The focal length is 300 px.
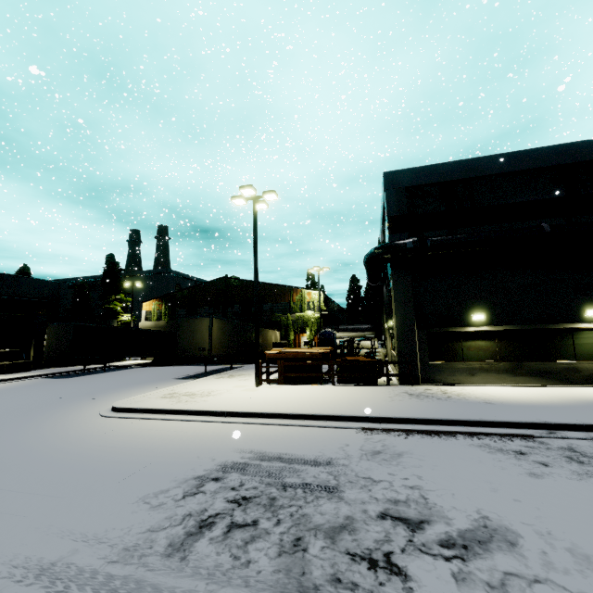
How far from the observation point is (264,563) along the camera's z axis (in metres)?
3.58

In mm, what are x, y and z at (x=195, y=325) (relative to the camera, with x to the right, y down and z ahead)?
(-6861, 1992, 20234)

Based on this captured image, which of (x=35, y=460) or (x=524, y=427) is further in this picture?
(x=524, y=427)

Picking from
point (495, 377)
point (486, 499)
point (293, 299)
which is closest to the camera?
point (486, 499)

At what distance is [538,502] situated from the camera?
4.68 meters

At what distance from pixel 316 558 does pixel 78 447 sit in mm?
7320

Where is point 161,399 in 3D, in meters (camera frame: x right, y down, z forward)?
(-5.53, 4.24, 12.17)

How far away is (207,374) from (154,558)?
18958 mm

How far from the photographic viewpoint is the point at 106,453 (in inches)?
287

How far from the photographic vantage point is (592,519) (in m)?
4.22

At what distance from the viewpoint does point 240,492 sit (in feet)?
17.2

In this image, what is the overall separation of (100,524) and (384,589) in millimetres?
4100

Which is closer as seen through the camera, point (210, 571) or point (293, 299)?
point (210, 571)

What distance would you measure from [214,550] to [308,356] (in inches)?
433

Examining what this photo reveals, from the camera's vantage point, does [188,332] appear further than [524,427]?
Yes

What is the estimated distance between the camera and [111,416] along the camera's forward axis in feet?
34.9

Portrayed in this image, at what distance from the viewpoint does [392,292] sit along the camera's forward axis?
1507 centimetres

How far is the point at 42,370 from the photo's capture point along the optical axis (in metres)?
26.9

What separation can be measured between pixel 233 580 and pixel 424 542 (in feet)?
8.05

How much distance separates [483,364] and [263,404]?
1040cm

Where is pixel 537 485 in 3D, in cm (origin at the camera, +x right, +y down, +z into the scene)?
(423, 330, 519)

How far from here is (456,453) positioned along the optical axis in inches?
261

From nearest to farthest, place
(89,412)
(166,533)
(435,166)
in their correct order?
(166,533) < (89,412) < (435,166)
